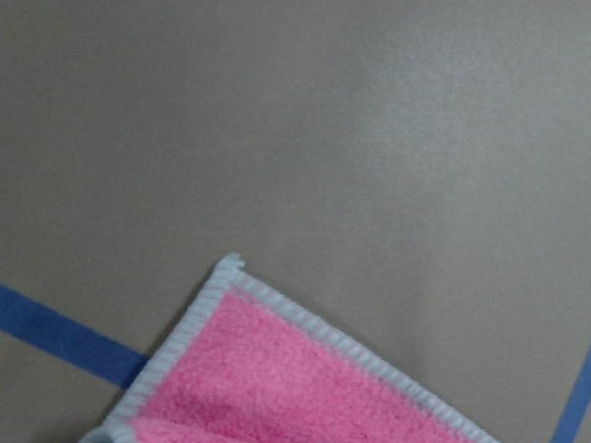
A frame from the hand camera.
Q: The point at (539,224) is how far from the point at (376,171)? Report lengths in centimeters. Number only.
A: 6.7
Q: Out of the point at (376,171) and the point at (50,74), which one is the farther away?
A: point at (376,171)
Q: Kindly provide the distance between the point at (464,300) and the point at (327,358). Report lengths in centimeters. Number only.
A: 5.3
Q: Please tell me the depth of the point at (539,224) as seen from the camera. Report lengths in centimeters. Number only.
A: 20.3
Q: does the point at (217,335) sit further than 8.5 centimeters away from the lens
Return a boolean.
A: true
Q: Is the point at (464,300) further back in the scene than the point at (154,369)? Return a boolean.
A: true
